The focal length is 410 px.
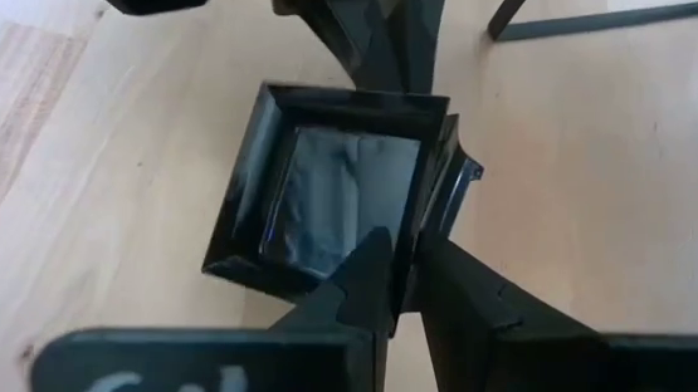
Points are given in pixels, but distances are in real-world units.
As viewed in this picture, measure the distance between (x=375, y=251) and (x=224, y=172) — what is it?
0.106 metres

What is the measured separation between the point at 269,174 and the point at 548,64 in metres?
0.198

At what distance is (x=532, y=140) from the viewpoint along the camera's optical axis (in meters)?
0.216

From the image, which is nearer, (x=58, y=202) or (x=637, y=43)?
(x=58, y=202)

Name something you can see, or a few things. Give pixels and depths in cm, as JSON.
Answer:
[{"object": "small glossy black square plate", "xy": [328, 199], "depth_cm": 11.8}]

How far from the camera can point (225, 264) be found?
0.391 ft

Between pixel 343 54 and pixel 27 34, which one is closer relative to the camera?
pixel 343 54

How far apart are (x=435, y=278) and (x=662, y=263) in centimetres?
18.4

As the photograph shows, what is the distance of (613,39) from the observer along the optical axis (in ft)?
0.851

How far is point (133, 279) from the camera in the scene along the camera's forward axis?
153 millimetres

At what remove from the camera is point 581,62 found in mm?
246

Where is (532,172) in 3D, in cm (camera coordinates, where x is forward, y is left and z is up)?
(20.8, -9.5, 1.2)

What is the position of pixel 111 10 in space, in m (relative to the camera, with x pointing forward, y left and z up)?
(0.192, 0.111, 0.087)

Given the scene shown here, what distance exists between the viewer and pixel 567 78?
23.8cm

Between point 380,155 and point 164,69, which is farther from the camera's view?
point 164,69

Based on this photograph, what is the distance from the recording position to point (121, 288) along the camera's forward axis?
15.1cm

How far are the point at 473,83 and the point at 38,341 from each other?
221mm

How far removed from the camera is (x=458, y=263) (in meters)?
0.083
